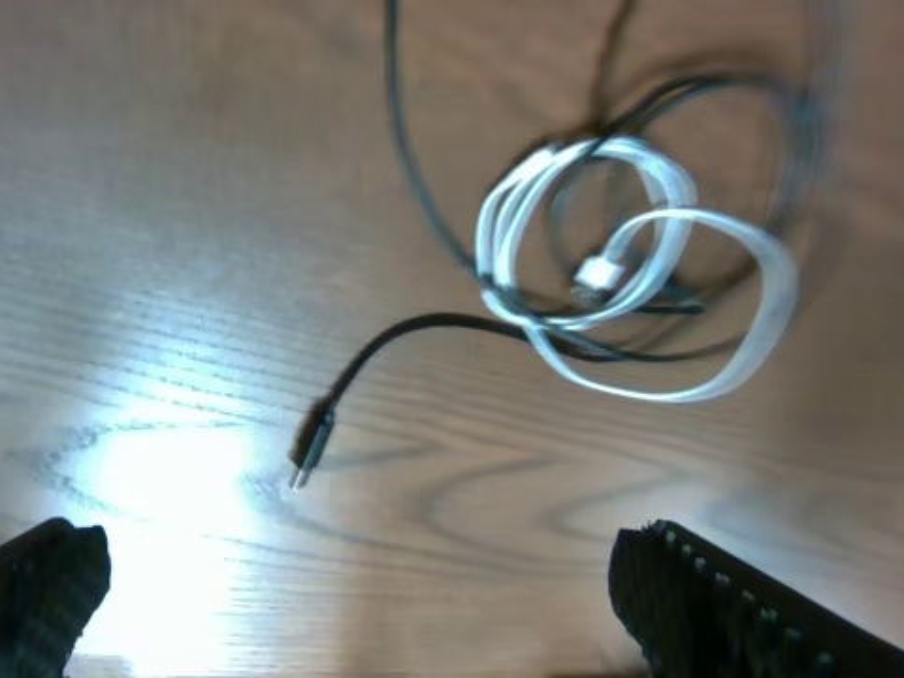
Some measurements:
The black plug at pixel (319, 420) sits 325 mm from the camera.
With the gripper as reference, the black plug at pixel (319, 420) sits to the left.
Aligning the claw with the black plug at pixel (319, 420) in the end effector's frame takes 24 mm left and 109 mm down.
